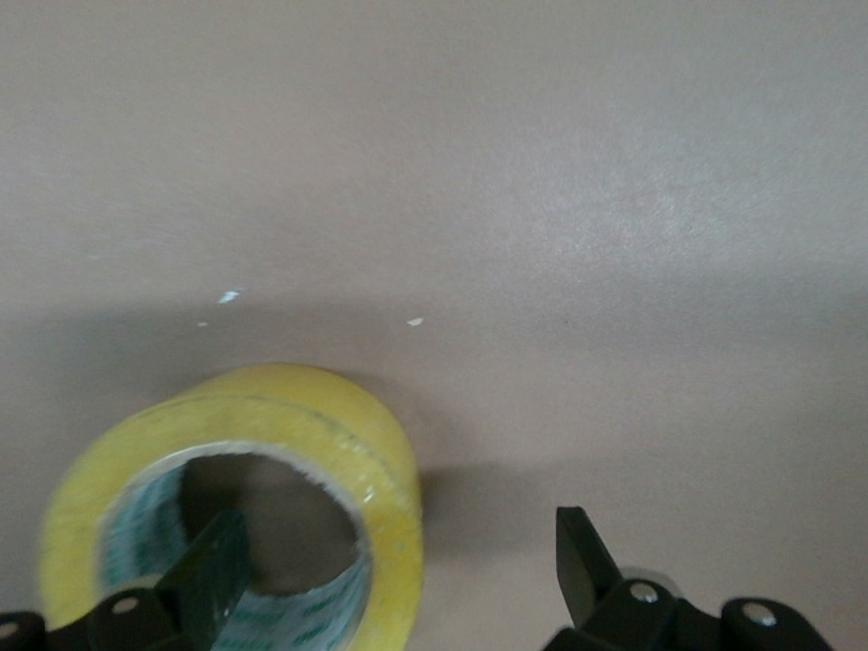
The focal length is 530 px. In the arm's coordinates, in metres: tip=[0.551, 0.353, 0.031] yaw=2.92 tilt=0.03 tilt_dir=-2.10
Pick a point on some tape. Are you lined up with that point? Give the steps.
Tape: at (368, 448)
Spot straight below the gripper: (402, 518)
Offset right in the image ≈ -0.007 m
Offset up in the image ≈ 0.028 m
Image right, in the arm's axes = (cos(yaw), sin(yaw)) = (cos(2.92), sin(2.92)) = (-0.976, 0.220)
Image up, in the arm's axes = (-sin(yaw), cos(yaw)) = (-0.220, -0.976)
Move = offset right × image right + offset up × image up = -0.007 × (-0.976, 0.220) + 0.028 × (-0.220, -0.976) = (0.001, -0.029) m
New position = tip + move = (0.551, 0.353) + (0.001, -0.029) = (0.552, 0.324) m
Distance to move = √(0.001² + (-0.029)²) = 0.029 m
Lined up (within 0.02 m)? 0.029 ≥ 0.02, so no
